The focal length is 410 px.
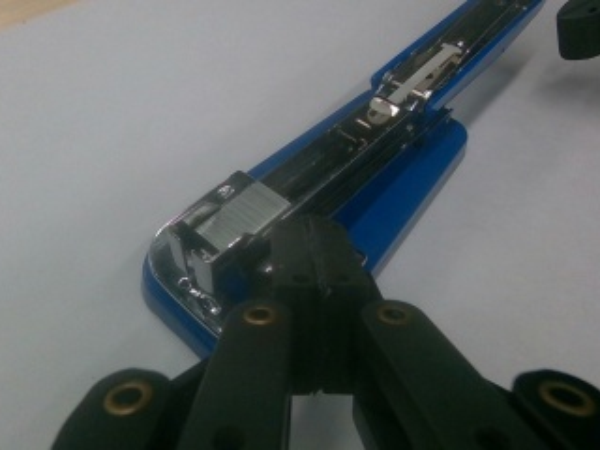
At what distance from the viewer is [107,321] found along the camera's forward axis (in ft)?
0.385

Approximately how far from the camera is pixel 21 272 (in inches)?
4.89

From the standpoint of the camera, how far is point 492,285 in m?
0.137

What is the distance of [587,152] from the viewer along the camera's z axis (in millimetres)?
181

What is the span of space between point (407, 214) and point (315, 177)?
41mm

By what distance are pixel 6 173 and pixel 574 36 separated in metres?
0.245

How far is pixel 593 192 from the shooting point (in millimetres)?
167

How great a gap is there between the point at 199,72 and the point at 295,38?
5.9 centimetres

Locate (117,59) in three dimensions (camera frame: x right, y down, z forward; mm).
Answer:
(-93, -85, 200)

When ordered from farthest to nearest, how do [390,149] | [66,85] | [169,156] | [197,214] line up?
[66,85] → [169,156] → [390,149] → [197,214]

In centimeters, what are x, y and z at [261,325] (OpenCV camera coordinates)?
(-0.6, 1.6, 6.6)

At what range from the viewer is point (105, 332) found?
115 millimetres

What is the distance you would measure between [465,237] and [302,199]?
0.069 m

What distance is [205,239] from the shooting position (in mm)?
96

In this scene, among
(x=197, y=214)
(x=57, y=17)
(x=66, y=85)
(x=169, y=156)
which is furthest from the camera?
(x=57, y=17)

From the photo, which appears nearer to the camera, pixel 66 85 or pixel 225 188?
pixel 225 188

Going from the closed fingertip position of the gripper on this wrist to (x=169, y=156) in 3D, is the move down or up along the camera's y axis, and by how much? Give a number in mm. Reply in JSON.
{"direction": "up", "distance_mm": 35}

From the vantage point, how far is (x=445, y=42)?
165 millimetres

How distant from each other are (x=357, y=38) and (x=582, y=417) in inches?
8.32

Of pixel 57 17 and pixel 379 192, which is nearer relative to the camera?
pixel 379 192

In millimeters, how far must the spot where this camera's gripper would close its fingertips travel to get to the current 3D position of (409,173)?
60

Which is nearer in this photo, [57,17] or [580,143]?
[580,143]

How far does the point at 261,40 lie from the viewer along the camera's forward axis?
0.219m

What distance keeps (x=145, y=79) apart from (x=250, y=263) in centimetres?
14.4

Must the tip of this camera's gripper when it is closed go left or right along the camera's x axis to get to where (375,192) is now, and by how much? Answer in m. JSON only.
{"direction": "right", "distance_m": 0.025}

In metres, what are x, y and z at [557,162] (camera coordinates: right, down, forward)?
(0.105, -0.026, 0.176)

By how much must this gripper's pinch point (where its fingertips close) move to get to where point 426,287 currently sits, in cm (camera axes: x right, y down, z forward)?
(4.1, 1.3, 2.0)
